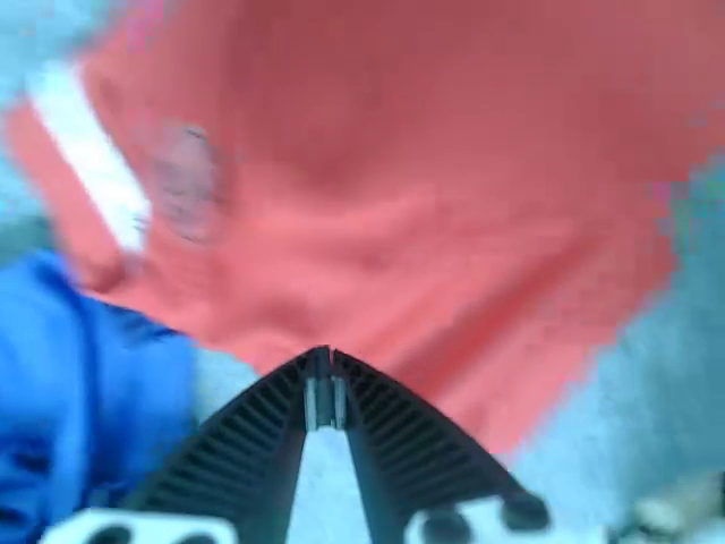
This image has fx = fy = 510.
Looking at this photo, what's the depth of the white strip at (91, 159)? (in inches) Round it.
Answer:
roughly 6 inches
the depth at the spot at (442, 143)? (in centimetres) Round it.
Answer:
roughly 16 centimetres
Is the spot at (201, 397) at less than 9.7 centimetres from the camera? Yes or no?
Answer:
no
